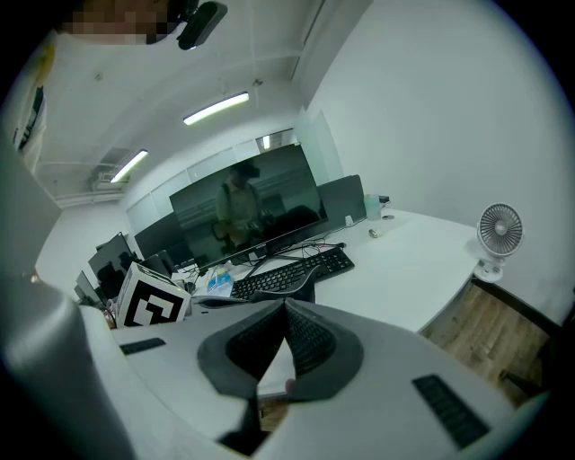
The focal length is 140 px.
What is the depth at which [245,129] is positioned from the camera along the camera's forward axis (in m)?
2.39

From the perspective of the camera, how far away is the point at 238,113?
2.24 metres

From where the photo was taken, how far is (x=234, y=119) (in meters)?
2.27

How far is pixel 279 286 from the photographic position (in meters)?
0.41

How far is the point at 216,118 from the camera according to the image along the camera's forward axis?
2191 mm

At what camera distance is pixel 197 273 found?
0.73 meters

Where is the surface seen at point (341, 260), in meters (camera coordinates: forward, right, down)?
(0.419, 0.179, 0.091)

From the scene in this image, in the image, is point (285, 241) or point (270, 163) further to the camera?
point (285, 241)

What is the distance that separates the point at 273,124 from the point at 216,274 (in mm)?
3116

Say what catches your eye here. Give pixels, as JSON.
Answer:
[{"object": "small white desk fan", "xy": [499, 233]}]

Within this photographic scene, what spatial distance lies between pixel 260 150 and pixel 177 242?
8.711 feet

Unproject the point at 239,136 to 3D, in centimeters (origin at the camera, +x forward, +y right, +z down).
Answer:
(241.6, -99.9, -202.3)

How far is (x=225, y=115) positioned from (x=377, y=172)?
3.09m

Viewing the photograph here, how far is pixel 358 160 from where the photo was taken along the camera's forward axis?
153.2 cm

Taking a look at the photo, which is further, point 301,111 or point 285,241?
point 301,111

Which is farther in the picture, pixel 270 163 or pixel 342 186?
pixel 342 186

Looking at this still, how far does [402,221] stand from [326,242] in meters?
0.38

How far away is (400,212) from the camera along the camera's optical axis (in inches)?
24.06
